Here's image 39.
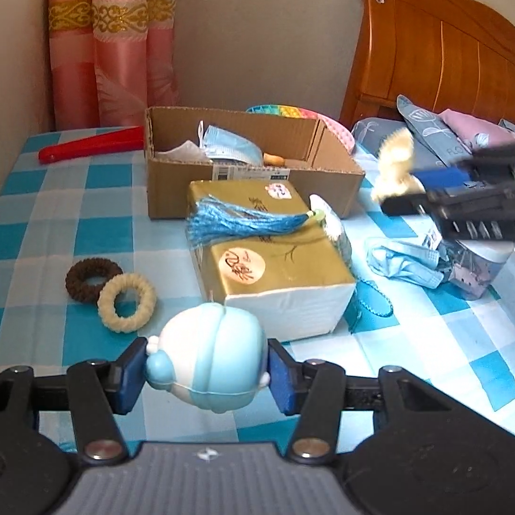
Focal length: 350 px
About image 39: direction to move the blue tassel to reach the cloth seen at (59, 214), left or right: left
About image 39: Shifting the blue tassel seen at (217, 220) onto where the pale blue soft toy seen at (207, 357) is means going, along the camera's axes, 0.7 cm left, 6.3 cm down and 12.2 cm back.
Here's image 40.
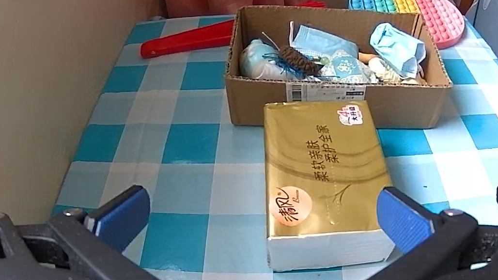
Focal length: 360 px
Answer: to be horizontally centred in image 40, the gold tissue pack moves left.
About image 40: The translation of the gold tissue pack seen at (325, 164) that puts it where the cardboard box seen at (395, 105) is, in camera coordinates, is 8.4 cm right, 4.4 cm up and 7.7 cm forward.
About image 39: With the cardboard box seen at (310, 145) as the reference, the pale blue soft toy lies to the left in the picture.
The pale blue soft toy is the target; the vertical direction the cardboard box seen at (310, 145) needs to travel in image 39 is down.
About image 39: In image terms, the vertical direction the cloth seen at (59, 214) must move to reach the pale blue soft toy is down.
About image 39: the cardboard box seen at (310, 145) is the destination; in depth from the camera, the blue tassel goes farther
